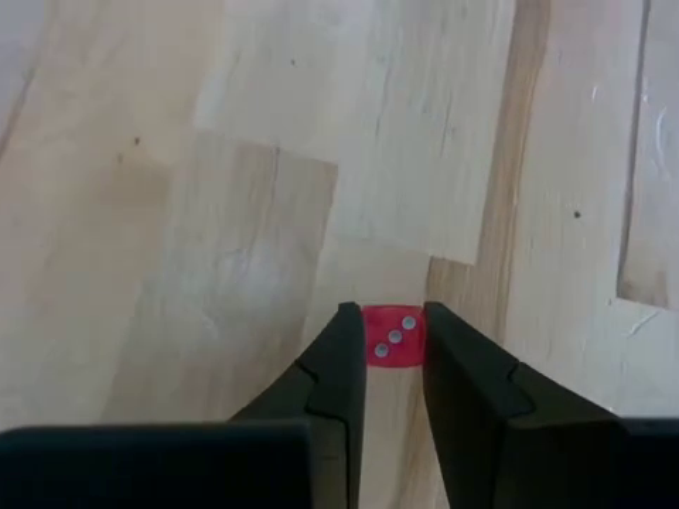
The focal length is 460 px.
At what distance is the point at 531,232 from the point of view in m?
0.133

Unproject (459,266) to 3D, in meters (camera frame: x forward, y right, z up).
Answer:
(0.130, 0.034, -0.003)

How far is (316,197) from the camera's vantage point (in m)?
0.130

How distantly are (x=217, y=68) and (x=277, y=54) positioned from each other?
1.8 cm

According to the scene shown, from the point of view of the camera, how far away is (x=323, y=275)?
12.6 cm

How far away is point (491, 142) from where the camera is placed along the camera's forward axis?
137 mm

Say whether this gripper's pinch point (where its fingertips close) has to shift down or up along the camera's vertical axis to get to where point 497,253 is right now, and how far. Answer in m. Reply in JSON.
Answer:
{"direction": "up", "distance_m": 0.018}

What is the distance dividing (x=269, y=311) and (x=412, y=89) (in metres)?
0.077

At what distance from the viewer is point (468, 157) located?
135 millimetres

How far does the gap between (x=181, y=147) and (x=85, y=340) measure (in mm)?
56

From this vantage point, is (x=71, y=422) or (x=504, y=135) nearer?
(x=71, y=422)

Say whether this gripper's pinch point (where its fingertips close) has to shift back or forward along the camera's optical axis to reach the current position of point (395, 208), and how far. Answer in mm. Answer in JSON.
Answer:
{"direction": "forward", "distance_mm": 22}

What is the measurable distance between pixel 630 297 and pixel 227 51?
0.454ft

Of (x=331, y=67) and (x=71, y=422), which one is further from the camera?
(x=331, y=67)

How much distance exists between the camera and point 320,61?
0.136 meters

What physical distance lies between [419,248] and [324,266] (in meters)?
0.027

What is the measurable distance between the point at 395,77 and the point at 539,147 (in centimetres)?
4.9

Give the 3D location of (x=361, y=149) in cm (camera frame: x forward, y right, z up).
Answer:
(13.3, 0.6, 3.0)

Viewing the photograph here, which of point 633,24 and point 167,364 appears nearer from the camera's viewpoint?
point 167,364

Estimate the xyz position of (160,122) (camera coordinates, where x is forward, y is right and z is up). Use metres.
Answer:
(0.130, -0.049, 0.037)

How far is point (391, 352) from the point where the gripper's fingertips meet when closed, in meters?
0.007

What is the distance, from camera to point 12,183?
0.124m

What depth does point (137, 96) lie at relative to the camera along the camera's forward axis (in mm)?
130

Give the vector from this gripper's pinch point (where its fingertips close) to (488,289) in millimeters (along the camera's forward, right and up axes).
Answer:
(21, 27, 8)

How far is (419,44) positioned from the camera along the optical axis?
140mm
